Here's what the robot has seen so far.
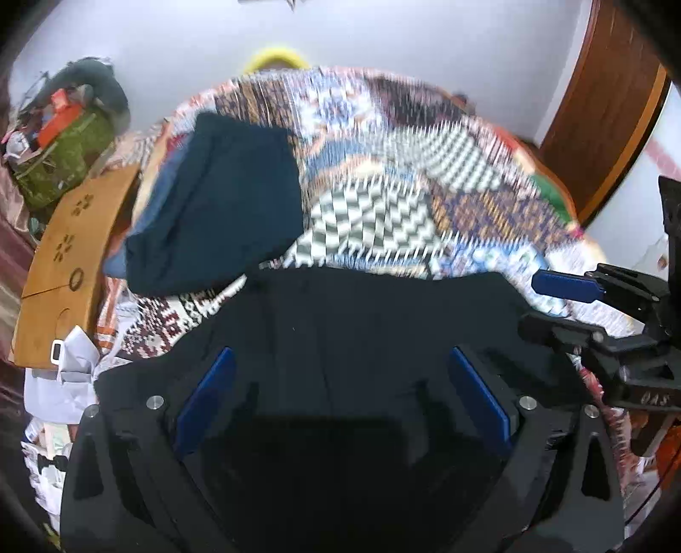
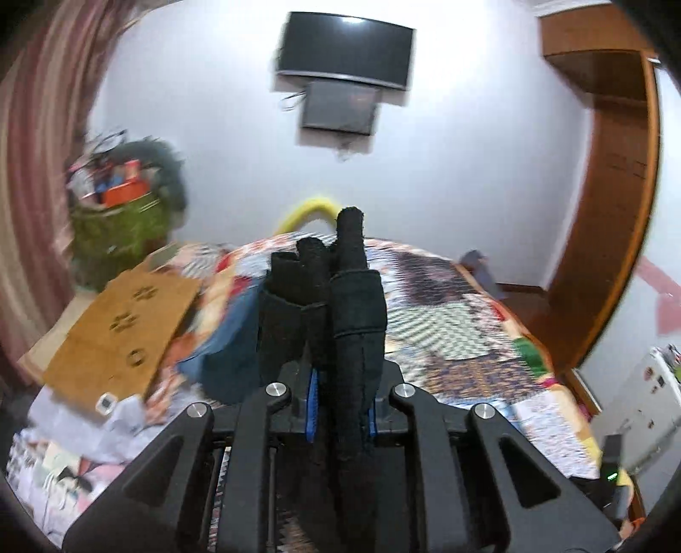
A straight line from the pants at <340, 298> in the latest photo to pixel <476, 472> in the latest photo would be 6.9 cm long.
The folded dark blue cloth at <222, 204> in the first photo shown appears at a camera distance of 32.6 cm.
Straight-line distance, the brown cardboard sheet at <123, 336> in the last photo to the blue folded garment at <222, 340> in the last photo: 28.8 cm.
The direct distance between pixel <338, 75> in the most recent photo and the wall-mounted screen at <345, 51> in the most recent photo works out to 16.3 cm.
